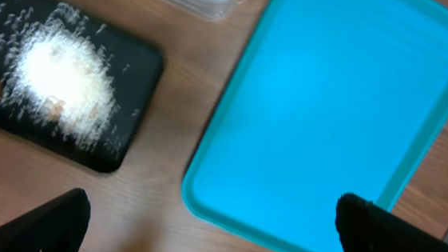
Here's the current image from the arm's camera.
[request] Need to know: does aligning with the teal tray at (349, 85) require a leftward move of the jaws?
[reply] No
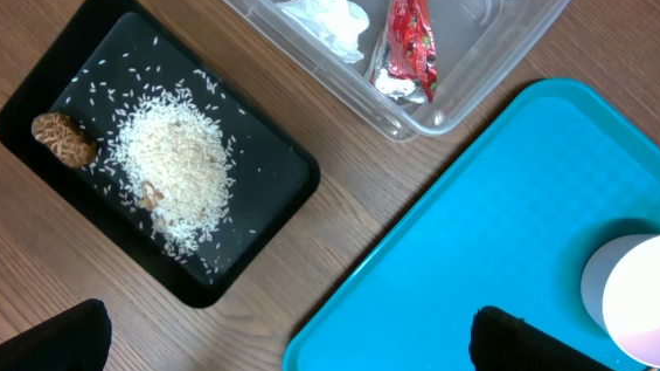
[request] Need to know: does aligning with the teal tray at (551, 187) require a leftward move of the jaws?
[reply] No
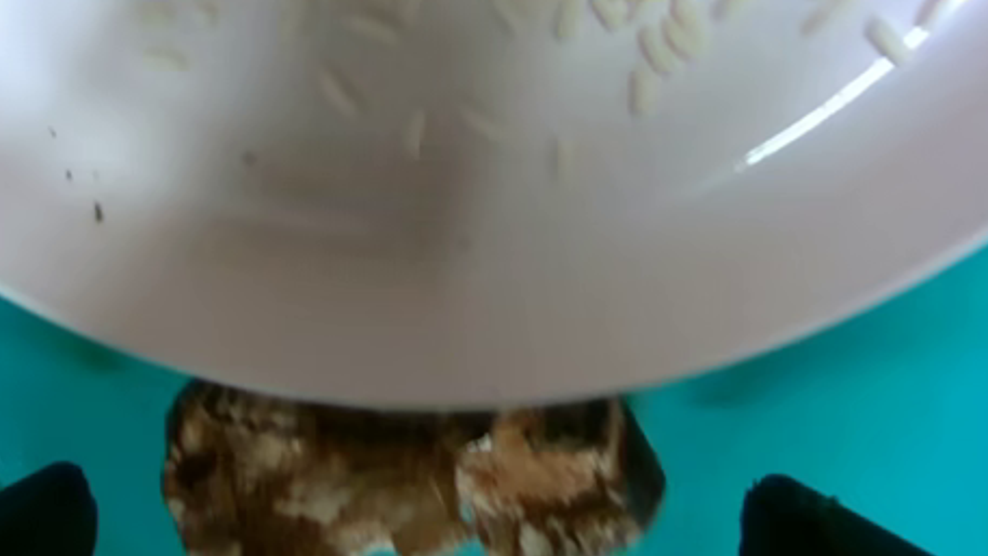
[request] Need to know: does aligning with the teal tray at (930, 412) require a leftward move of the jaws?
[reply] No
